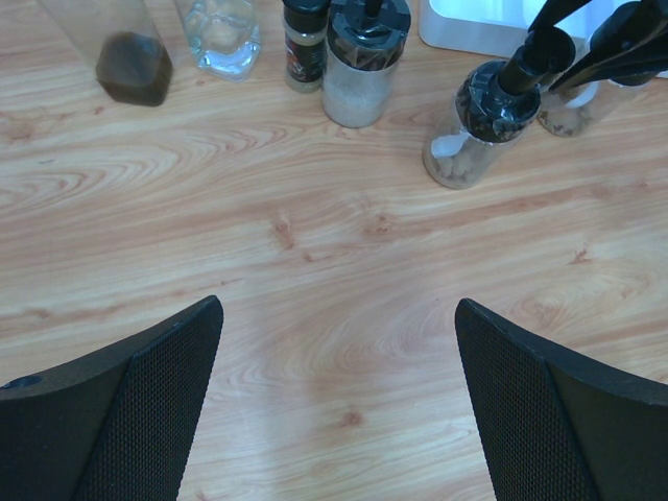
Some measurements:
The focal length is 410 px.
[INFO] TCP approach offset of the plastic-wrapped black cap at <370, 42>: 225 millimeters
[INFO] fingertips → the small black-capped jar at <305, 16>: 257 millimeters
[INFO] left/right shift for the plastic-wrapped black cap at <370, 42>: right by 21 millimeters
